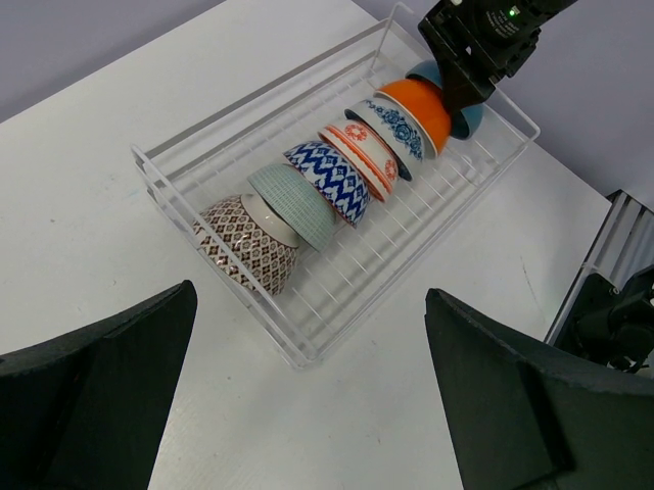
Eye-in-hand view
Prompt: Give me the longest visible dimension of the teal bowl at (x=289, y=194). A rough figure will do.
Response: It's about 97 mm long.

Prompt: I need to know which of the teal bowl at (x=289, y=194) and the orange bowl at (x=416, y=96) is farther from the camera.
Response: The orange bowl, it's more distant.

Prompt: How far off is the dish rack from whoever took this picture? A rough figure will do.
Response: I'd say 521 mm.

